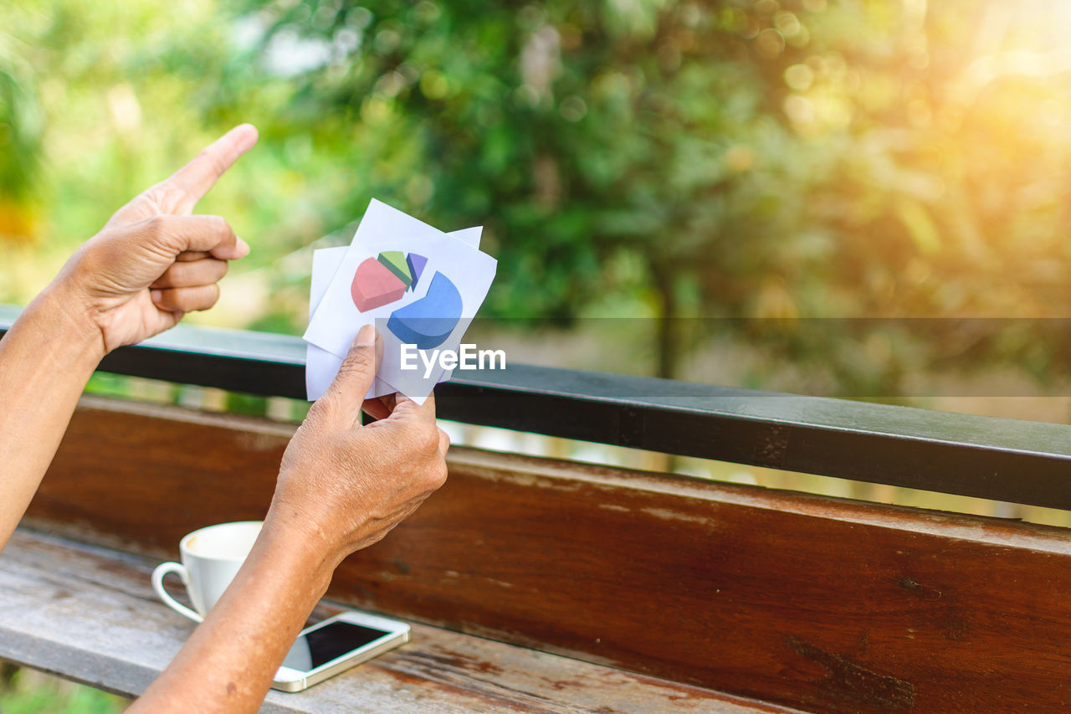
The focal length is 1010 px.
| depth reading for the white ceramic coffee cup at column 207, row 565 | 73cm |
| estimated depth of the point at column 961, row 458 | 62cm |
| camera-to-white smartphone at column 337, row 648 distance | 74cm |
